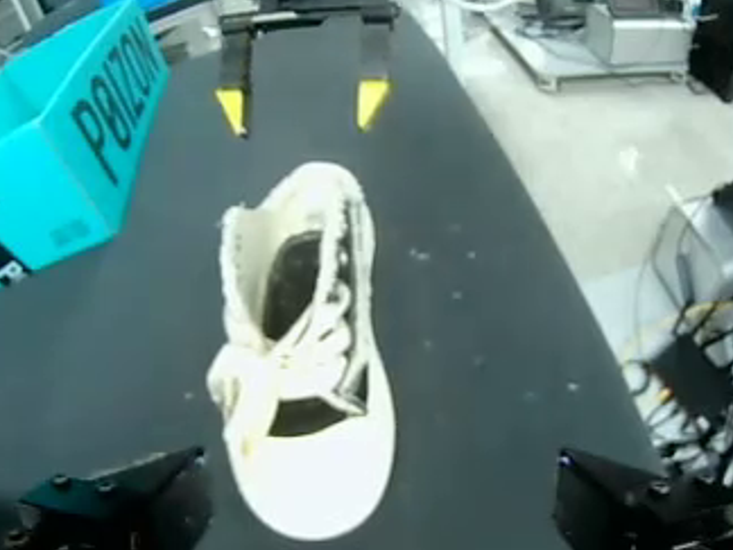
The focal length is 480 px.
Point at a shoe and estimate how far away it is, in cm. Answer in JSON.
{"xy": [302, 347], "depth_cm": 23.3}
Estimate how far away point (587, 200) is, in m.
1.365
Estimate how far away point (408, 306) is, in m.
0.334
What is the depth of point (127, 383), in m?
0.332
